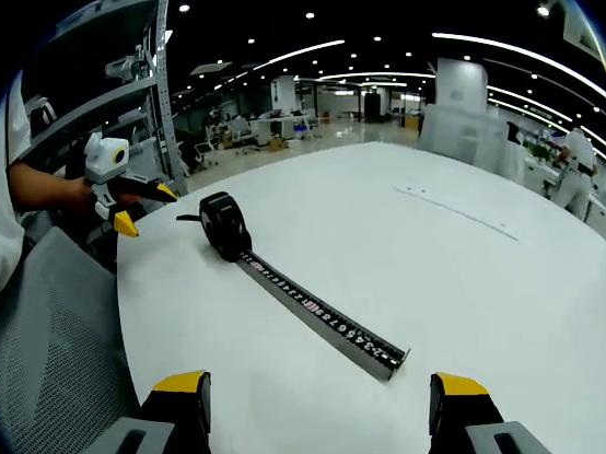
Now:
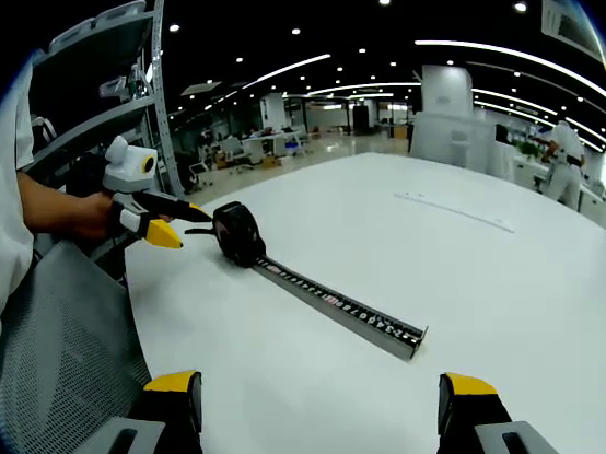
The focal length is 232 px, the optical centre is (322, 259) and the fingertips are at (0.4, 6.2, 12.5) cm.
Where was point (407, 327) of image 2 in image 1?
[388, 346]
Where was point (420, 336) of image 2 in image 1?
[401, 357]
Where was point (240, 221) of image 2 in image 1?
[224, 213]
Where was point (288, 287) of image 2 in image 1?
[269, 287]
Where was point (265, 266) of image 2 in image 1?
[249, 262]
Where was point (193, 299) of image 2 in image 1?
[177, 291]
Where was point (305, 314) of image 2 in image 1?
[285, 318]
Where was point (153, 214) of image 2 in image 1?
[120, 206]
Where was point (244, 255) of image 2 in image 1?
[228, 249]
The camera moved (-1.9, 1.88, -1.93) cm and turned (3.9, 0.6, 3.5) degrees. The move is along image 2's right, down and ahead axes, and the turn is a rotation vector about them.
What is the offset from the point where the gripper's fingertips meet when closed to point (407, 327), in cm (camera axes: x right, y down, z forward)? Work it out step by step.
In image 1: (388, 346)
Lens distortion: small
Corrected for the turn = (388, 346) rotated by (-3.9, -0.6, -3.5) degrees = (393, 360)
Shift in y = 360 − 327 = 33 px
Pixels from centre = 360 − 259 = 101 px
Depth = (focal length × move down − pixels from centre × move ahead) ÷ shift = (232 × 1.88 − 101 × (-1.93)) ÷ 33 = (436.16 − (-194.93)) ÷ 33 = 631.09 ÷ 33 = 19.1 cm
Right of the camera ≈ 7.7 cm
Down from the camera ≈ 6.2 cm
From the fingertips = (right, down, depth) − fingertips = (7.7, 6.2, 19.1) − (0.4, 6.2, 12.5) = (7.3, 0.0, 6.6) cm
Between the fingers? no
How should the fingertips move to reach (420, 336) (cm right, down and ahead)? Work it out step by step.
In image 1: (401, 357)
Lens distortion: large, but it mostly cancels out here
Corrected for the turn = (401, 357) rotated by (-3.9, -0.6, -3.5) degrees = (407, 371)
Shift in y = 371 − 336 = 35 px
Pixels from centre = 371 − 259 = 112 px
Depth = (focal length × move down − pixels from centre × move ahead) ÷ shift = (232 × 1.88 − 112 × (-1.93)) ÷ 35 = (436.16 − (-216.16)) ÷ 35 = 652.32 ÷ 35 = 18.6 cm
Right of the camera ≈ 8.8 cm
Down from the camera ≈ 6.9 cm
From the fingertips = (right, down, depth) − fingertips = (8.8, 6.9, 18.6) − (0.4, 6.2, 12.5) = (8.4, 0.7, 6.1) cm
Between the fingers? no
